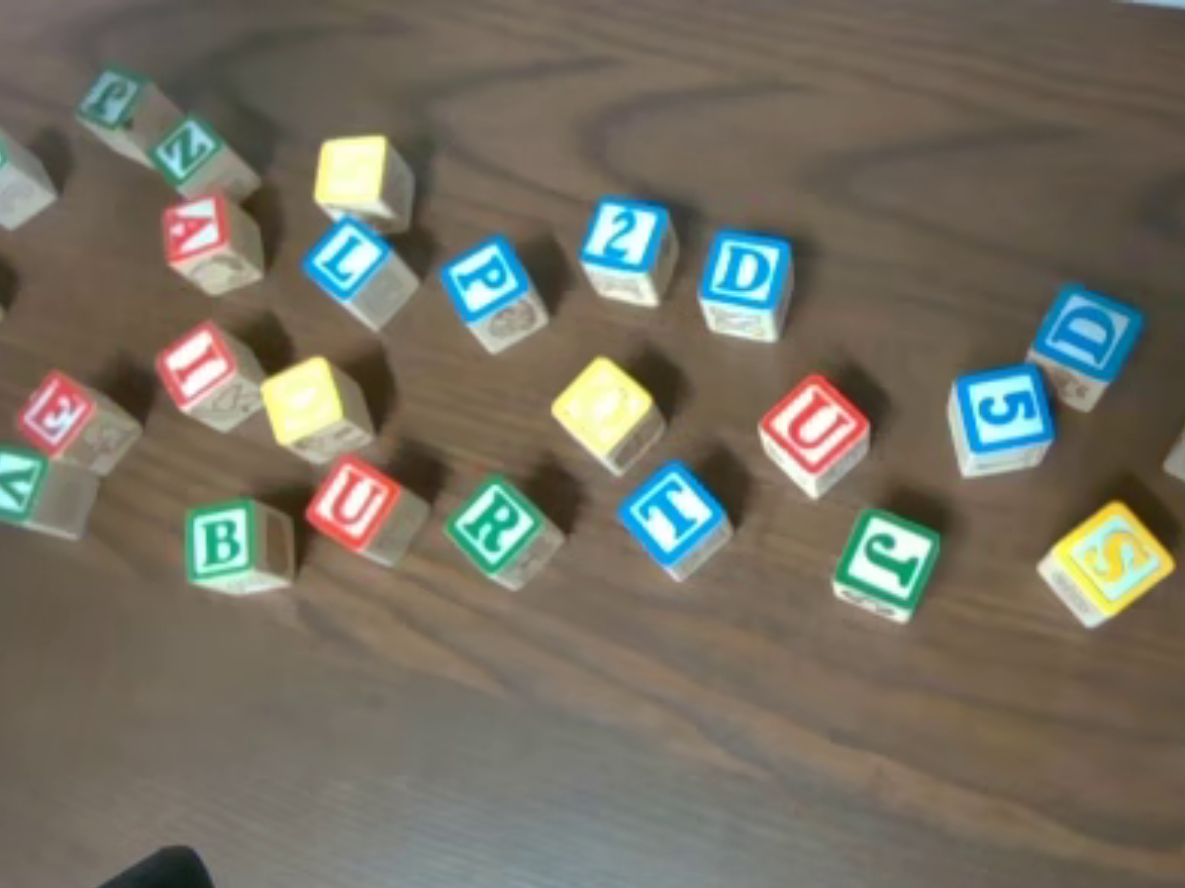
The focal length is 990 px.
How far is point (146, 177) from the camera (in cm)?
47.5
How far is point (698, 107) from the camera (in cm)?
43.3
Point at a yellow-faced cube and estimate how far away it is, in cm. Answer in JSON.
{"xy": [1104, 565], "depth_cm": 33.2}
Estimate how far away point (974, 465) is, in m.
0.362
